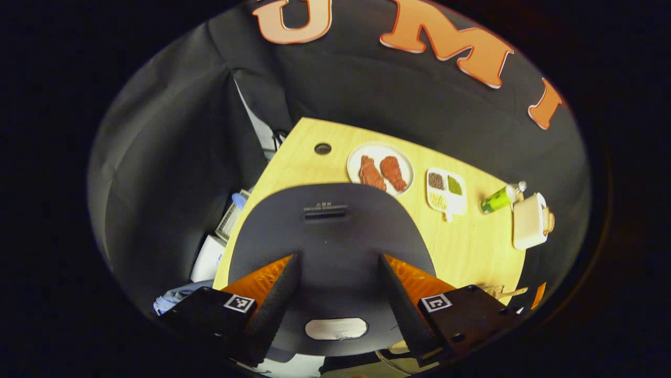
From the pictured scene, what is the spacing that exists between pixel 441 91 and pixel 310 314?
0.603 meters

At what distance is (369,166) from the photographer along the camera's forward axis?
46.7 centimetres

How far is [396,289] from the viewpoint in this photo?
10.1 centimetres

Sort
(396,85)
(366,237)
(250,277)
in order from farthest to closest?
(396,85), (366,237), (250,277)

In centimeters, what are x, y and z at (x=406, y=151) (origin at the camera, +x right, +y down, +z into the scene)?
(24.1, -14.7, 53.1)

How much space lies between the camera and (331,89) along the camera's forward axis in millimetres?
498

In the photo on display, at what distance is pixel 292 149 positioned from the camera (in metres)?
0.502

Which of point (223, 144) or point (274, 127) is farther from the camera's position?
point (274, 127)

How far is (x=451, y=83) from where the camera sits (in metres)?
0.286

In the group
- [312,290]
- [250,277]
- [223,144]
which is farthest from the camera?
[223,144]

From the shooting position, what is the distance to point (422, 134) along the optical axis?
511mm

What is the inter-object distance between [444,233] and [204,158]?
1.018 m

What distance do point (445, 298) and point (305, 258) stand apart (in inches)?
5.76

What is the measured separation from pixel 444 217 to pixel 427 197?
0.294ft

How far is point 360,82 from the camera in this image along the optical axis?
424 millimetres

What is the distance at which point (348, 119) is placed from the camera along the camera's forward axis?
0.607m

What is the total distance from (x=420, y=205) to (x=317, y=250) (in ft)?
1.197

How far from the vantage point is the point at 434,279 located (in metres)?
0.099

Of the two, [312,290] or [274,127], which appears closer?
[312,290]

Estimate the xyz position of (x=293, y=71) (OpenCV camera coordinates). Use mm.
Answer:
(-160, -502, 462)

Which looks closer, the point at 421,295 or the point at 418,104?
the point at 421,295

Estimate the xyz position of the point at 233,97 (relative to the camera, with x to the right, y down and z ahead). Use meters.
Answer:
(-0.508, -0.512, 0.589)

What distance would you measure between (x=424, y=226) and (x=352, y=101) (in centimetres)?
51.5
